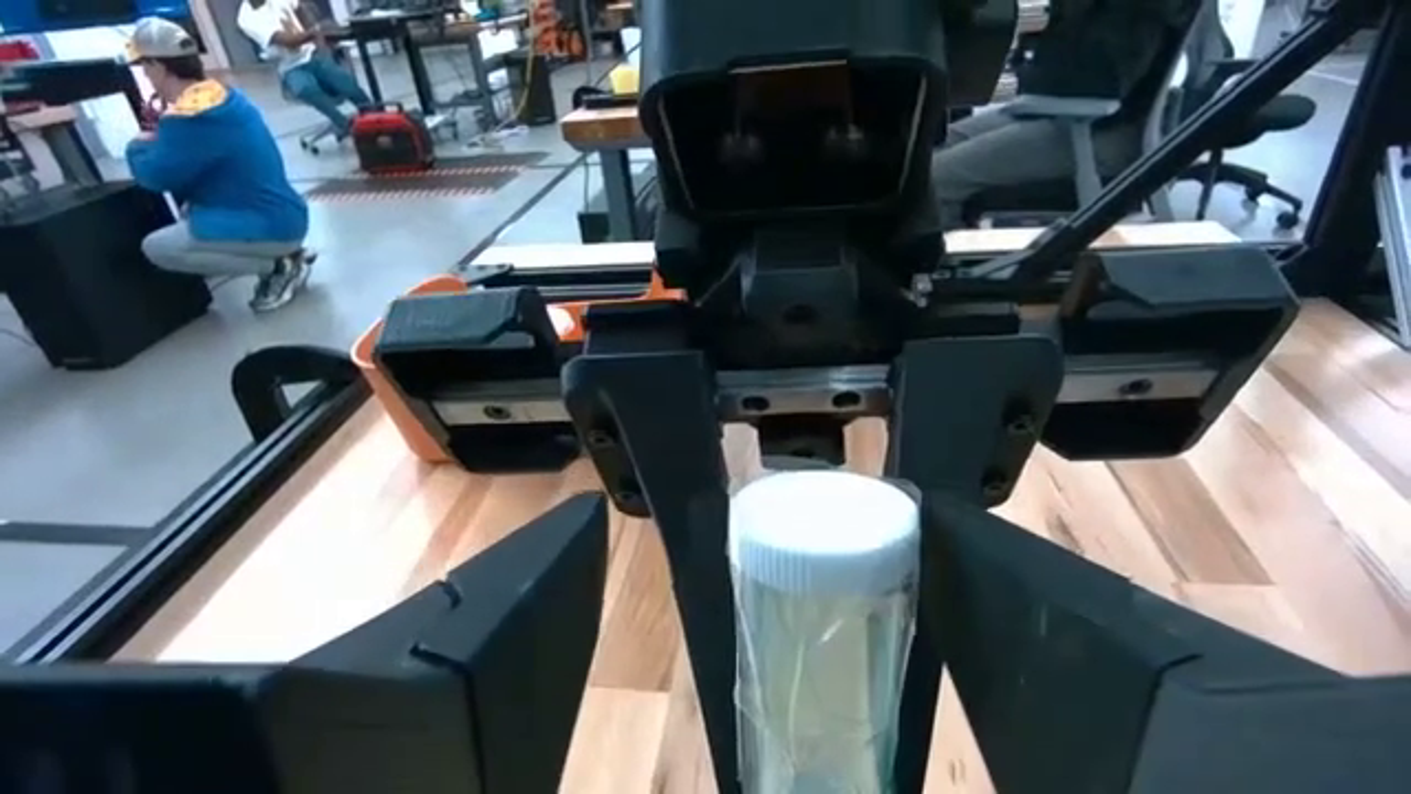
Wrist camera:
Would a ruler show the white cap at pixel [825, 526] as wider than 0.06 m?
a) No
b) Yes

a) No

